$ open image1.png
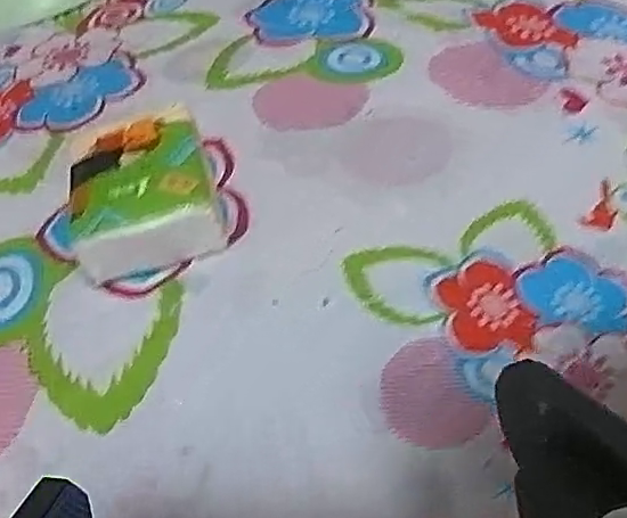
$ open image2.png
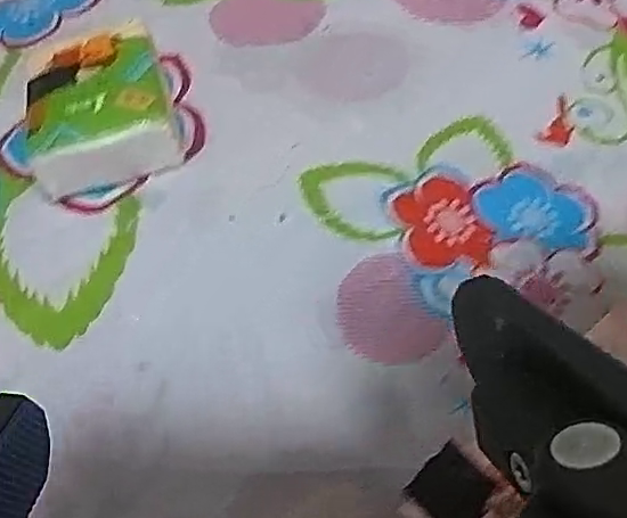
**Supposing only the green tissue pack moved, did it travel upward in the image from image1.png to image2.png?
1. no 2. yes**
2

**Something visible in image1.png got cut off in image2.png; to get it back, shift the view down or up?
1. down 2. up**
2

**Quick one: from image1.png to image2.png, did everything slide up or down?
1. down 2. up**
2

